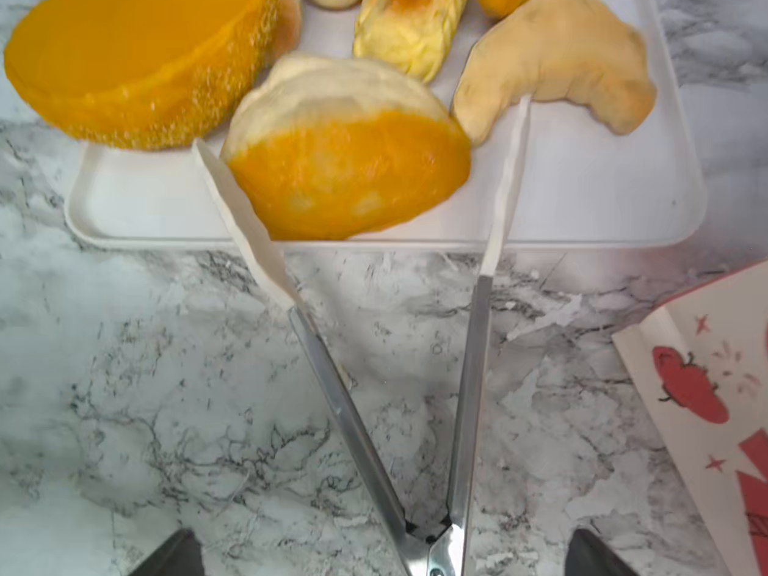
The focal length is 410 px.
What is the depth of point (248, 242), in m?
0.18
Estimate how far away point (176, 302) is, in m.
0.24
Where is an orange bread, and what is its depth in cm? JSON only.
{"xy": [135, 58], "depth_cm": 21.2}
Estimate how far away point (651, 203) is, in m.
0.24
